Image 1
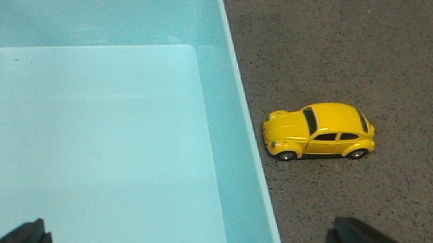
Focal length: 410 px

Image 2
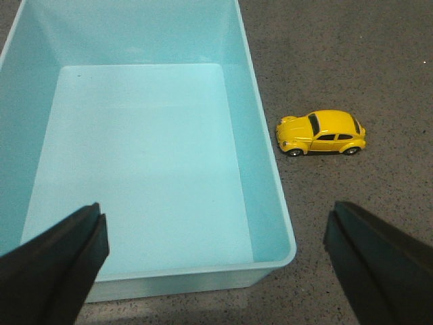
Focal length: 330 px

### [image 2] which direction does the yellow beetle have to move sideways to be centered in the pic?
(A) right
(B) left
B

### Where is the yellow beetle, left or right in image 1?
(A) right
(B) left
A

